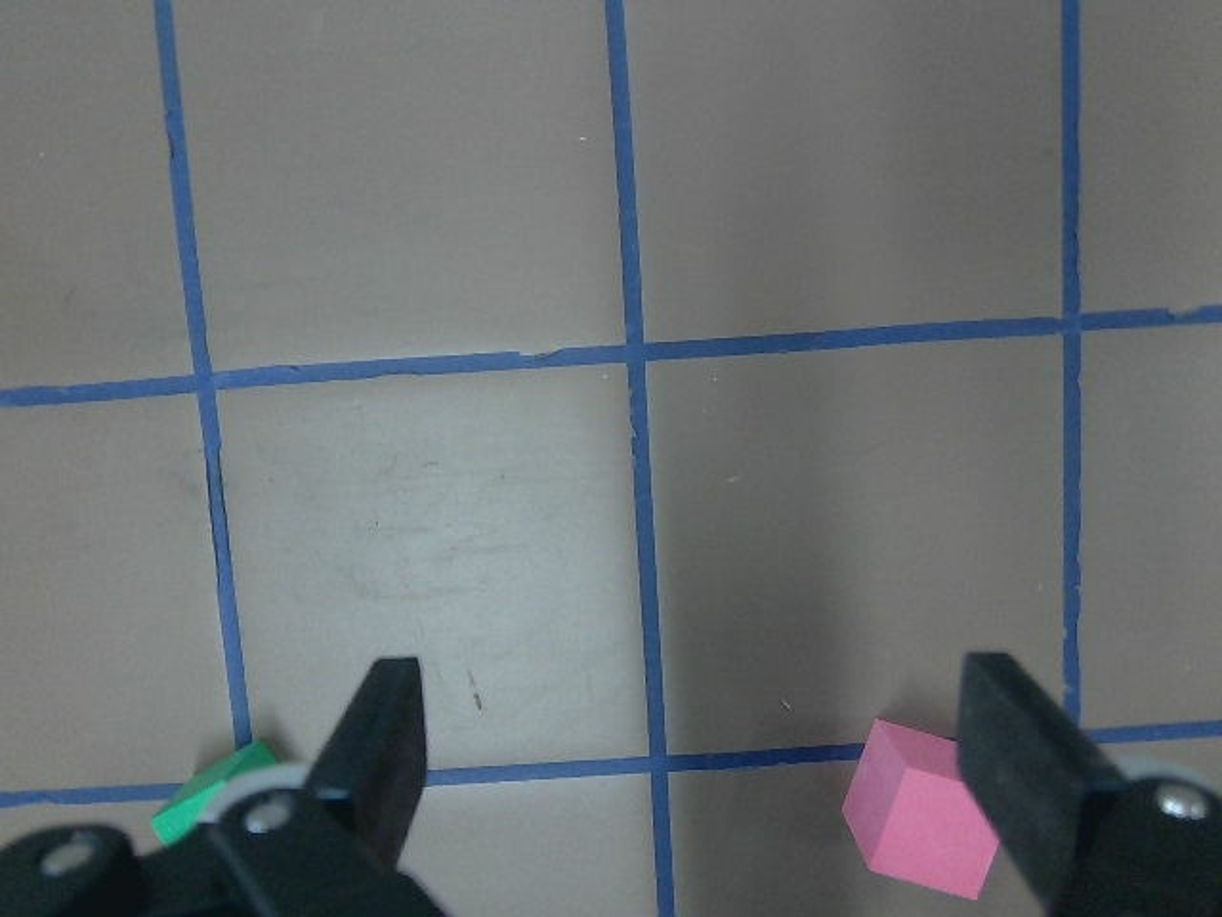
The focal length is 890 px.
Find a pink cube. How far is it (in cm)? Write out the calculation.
Pixel: (923, 831)
Opposite edges: (905, 880), (946, 741)
Size in pixels = √((946 - 905)² + (880 - 741)²) = 145 px
True size ≈ 7.7 cm
Distance = focal length × true size / size in pixels = 890 × 7.7 / 145 = 47.3 cm
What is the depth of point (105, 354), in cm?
49.0
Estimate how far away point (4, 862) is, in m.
0.093
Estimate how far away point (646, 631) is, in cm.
50.8
